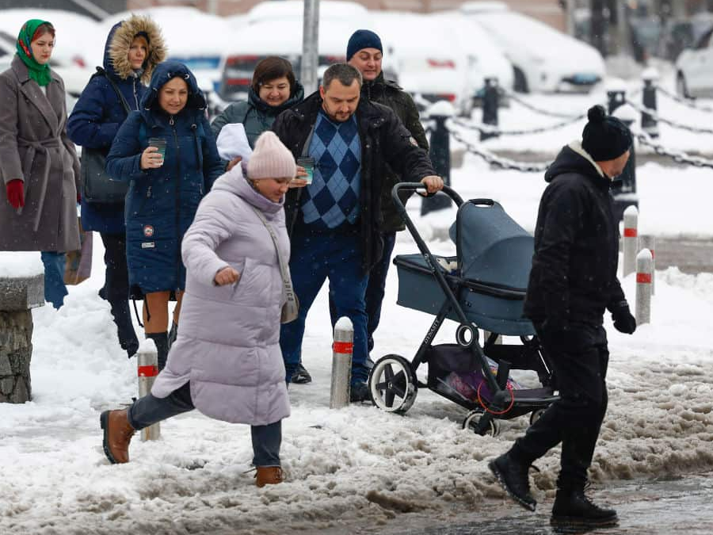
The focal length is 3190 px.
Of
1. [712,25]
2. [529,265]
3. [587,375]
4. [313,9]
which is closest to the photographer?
[587,375]

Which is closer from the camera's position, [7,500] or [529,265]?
[7,500]

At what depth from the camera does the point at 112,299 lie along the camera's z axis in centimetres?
1866

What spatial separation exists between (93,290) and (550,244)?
8.13m

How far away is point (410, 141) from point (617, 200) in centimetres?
1560

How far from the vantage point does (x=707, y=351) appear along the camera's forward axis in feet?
66.5

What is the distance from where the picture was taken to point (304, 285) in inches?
662

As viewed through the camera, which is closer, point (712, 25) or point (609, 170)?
point (609, 170)

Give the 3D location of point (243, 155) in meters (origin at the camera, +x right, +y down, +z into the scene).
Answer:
(-0.60, -0.59, 16.91)

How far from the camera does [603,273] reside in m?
12.8

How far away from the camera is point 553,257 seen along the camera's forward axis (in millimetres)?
12579

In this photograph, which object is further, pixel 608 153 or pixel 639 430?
pixel 639 430

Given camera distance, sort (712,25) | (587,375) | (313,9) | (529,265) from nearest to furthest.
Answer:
1. (587,375)
2. (529,265)
3. (313,9)
4. (712,25)

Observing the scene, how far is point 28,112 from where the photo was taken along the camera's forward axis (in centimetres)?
1948

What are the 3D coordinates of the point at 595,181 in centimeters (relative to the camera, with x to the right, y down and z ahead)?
(96, -35, 1288)

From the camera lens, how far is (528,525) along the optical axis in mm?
13079

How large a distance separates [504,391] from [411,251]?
37.5ft

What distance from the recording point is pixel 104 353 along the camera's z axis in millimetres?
18578

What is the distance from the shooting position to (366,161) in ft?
53.7

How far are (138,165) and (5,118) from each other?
3065 mm

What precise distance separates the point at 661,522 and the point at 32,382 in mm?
5171

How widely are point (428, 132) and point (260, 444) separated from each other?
23.7 m

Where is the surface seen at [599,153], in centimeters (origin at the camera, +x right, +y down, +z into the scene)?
(97, -46, 1280)
